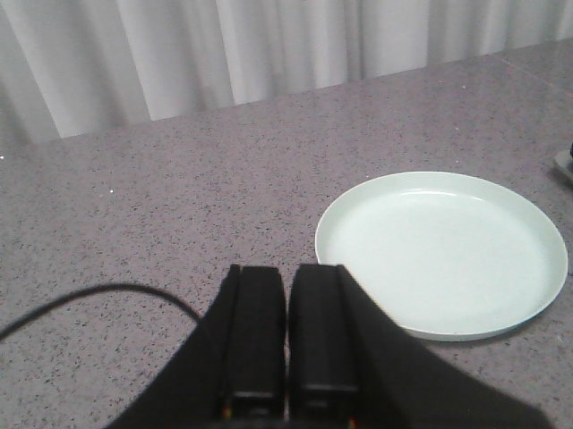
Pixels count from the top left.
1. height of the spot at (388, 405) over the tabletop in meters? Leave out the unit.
0.196
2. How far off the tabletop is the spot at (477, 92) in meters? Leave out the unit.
0.000
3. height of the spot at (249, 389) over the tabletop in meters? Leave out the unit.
0.192
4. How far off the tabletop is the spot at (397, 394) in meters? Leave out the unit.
0.198
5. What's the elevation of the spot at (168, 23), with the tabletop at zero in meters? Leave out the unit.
0.125
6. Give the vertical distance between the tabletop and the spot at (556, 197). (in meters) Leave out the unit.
0.000
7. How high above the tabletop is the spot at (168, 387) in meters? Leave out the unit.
0.198
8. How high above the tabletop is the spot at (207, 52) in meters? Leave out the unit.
0.074
